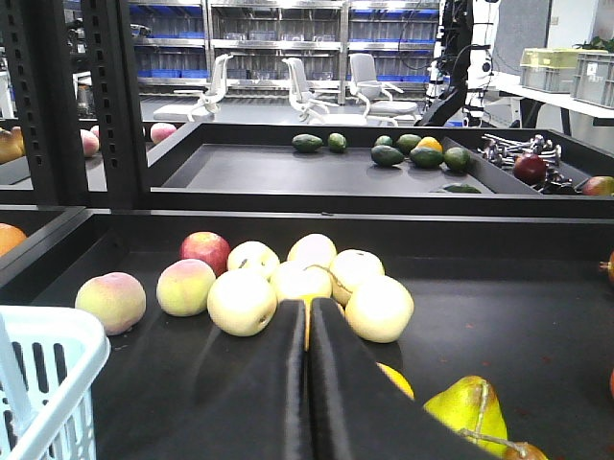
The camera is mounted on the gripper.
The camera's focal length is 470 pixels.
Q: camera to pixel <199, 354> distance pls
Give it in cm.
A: about 57.3 centimeters
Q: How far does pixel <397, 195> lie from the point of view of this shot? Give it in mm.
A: about 913 millimeters
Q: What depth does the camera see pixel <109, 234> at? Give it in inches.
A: about 31.8 inches
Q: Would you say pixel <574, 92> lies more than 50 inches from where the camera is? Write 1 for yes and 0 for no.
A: 1
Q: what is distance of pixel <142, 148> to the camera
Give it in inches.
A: about 34.3 inches
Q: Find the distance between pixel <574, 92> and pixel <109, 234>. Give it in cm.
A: about 235.8 centimeters
